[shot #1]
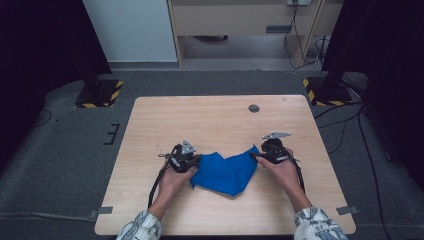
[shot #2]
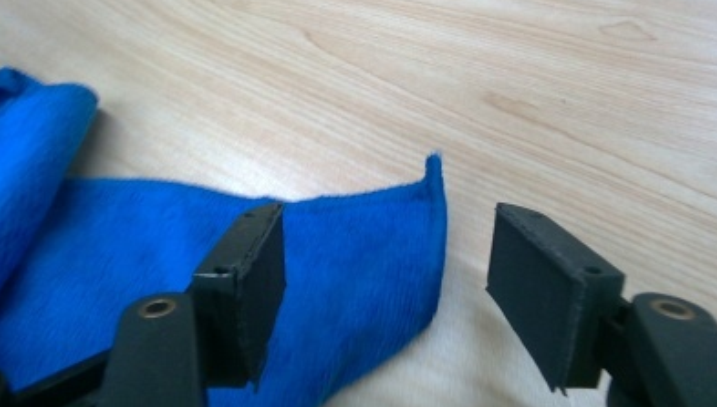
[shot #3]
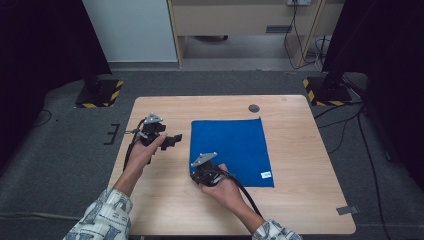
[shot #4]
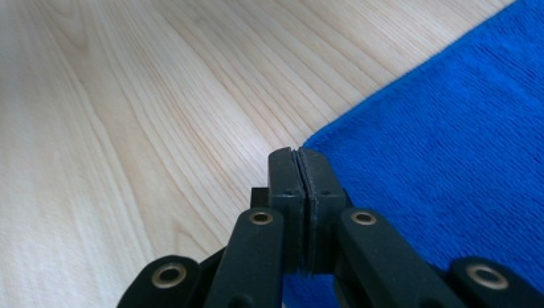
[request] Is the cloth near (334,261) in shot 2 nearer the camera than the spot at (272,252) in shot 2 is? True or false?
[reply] false
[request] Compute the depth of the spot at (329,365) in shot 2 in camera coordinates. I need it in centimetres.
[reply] 11.5
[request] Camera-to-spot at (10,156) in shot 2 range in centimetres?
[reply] 14.5
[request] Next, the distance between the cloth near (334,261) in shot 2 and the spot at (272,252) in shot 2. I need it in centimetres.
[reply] 3.6
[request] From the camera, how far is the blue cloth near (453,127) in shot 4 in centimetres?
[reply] 13.5
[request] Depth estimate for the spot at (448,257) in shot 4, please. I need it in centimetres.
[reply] 11.2
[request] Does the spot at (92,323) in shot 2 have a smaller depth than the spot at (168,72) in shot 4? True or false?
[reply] true
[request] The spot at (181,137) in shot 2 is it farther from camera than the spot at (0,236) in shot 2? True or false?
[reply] true
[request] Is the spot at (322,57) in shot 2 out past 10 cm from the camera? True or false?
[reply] true
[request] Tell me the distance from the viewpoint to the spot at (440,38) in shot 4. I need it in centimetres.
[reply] 16.0
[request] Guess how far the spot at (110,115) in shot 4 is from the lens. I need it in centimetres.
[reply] 16.0
